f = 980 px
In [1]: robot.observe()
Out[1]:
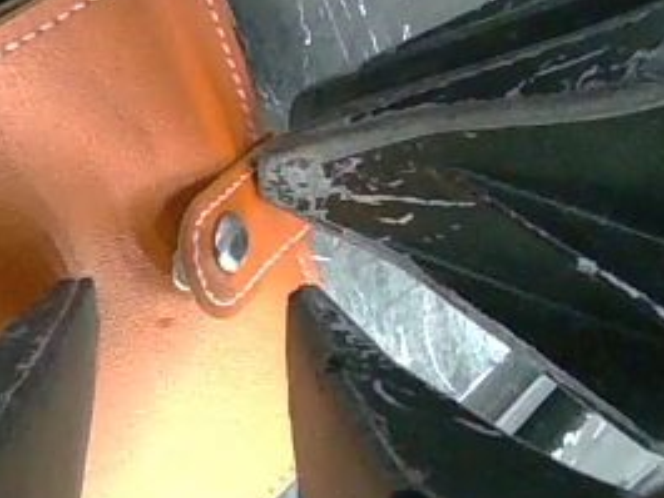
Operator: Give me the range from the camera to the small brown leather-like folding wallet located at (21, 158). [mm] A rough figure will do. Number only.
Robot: 135
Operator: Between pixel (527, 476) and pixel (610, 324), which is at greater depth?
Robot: pixel (610, 324)
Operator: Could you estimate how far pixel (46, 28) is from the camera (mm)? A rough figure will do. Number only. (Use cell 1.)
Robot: 132
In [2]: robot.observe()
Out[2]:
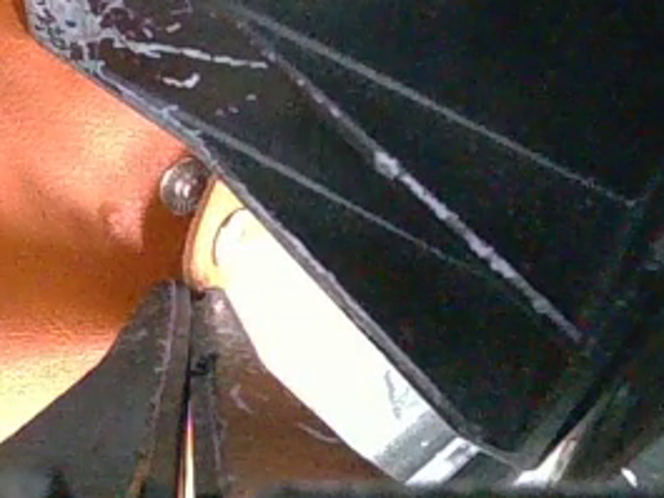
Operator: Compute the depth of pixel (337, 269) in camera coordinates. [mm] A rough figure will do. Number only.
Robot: 109
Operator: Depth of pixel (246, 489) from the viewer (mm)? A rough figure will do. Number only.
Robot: 75
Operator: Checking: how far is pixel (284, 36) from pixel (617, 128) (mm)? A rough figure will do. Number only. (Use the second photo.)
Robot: 32
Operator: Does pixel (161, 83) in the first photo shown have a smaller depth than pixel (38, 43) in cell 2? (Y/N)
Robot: N.
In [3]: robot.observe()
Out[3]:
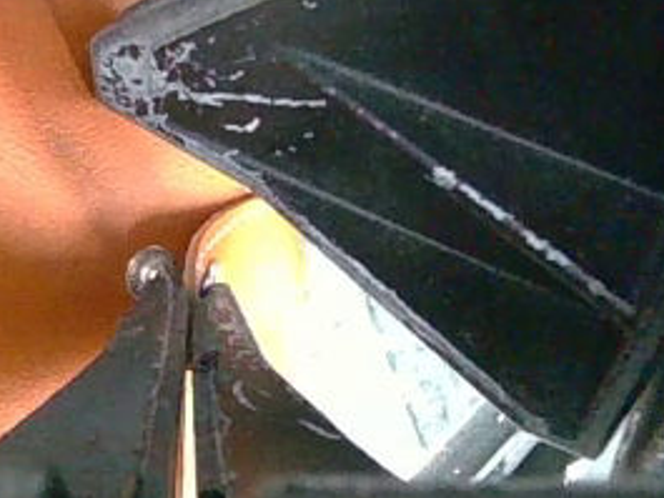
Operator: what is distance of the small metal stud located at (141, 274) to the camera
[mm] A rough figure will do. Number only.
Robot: 145
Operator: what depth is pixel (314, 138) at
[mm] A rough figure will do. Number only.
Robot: 118
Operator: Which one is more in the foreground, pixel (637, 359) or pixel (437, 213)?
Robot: pixel (637, 359)
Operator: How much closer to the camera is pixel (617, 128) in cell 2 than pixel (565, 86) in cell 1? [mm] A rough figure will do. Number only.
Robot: 41
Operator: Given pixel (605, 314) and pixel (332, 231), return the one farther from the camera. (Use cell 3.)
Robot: pixel (332, 231)
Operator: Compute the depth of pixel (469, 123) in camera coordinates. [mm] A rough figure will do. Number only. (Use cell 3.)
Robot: 102
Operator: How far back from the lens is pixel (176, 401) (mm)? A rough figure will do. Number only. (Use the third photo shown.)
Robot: 100
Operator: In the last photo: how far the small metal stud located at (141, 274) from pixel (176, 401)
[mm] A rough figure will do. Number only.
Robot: 48
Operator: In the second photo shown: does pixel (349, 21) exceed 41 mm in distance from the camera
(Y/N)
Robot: Y.
